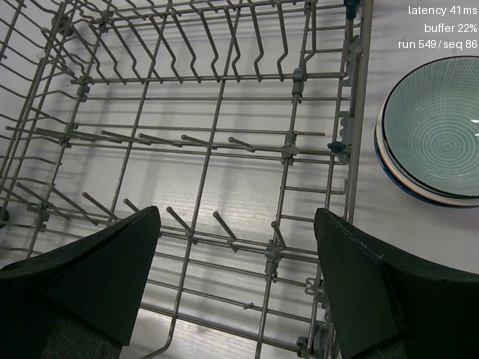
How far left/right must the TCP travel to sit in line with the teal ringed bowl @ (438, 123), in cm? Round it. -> 17 centimeters to the right
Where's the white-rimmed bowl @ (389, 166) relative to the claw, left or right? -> right
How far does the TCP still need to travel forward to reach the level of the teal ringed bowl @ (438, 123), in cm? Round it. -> 12 centimeters
